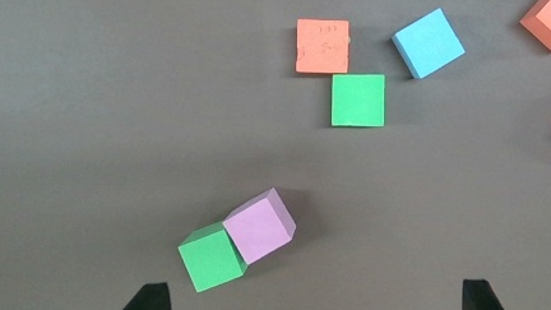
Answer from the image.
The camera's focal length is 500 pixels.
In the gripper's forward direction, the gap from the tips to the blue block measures 16 inches.
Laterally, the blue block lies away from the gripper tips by 4 inches to the right.
